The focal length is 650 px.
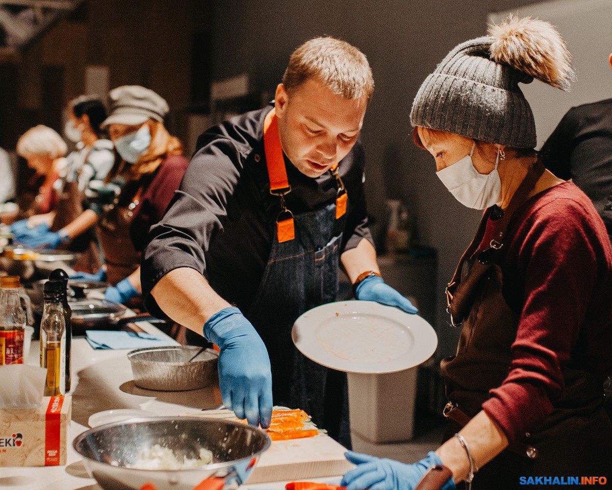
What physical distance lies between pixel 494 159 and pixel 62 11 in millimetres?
7402

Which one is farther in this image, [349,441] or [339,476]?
[349,441]

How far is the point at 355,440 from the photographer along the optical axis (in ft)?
12.2

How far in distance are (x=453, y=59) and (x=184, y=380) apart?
0.98 meters

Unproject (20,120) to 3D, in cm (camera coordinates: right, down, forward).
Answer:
(-337, -146, 769)

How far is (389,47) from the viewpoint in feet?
14.0

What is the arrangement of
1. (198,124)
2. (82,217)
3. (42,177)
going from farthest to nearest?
(198,124)
(42,177)
(82,217)

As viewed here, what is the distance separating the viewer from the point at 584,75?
108 inches

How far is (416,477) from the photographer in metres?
1.07

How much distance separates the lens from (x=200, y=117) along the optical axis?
7.84 metres

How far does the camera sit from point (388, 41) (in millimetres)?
4266

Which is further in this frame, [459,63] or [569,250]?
[459,63]

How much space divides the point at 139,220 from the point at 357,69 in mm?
1516

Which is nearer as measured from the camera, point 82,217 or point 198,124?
point 82,217

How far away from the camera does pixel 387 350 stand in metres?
1.63

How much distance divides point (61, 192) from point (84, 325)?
3210 millimetres

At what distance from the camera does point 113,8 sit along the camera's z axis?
7.76 m

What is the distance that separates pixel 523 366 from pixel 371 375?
8.21 feet

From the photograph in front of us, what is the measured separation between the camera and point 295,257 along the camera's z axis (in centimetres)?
191

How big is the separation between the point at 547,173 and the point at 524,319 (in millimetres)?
337

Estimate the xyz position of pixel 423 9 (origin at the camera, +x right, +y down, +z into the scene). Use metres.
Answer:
(0.71, -1.42, 3.94)

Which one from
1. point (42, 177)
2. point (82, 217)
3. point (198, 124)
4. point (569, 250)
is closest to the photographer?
point (569, 250)

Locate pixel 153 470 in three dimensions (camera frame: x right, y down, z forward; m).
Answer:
(-0.22, 0.32, 0.94)
